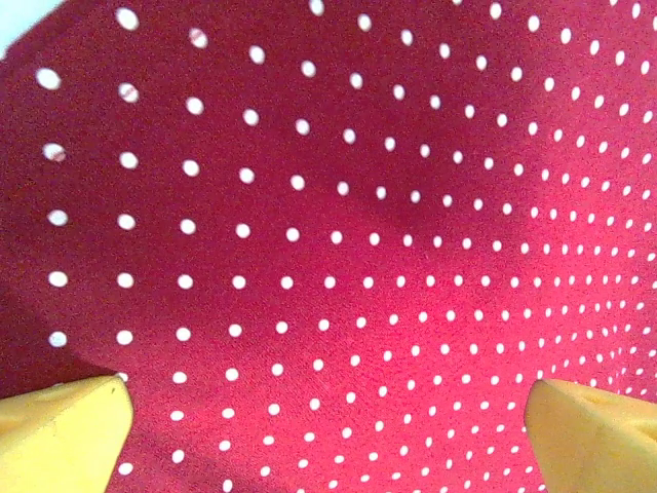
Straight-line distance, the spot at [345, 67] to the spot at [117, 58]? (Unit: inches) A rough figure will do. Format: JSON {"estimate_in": 2}
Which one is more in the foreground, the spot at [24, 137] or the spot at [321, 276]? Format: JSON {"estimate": "spot at [24, 137]"}
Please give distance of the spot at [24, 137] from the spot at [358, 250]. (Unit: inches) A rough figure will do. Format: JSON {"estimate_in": 3}
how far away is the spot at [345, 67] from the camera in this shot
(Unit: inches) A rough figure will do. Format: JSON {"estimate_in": 4}
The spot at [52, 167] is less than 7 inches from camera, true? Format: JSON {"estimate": true}
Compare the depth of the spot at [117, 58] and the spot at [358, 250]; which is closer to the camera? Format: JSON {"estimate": "spot at [117, 58]"}
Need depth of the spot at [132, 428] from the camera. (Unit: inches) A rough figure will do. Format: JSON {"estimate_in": 4}
